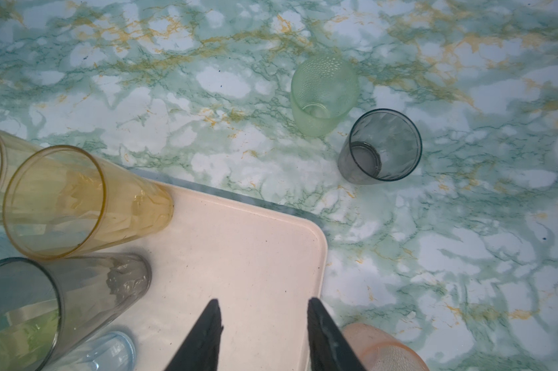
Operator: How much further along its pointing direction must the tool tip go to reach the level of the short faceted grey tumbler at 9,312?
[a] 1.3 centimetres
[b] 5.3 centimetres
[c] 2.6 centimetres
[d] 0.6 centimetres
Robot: b
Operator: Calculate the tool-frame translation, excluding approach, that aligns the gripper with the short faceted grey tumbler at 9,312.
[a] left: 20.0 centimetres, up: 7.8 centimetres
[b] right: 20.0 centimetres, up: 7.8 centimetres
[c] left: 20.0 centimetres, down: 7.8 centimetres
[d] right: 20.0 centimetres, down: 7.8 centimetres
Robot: c
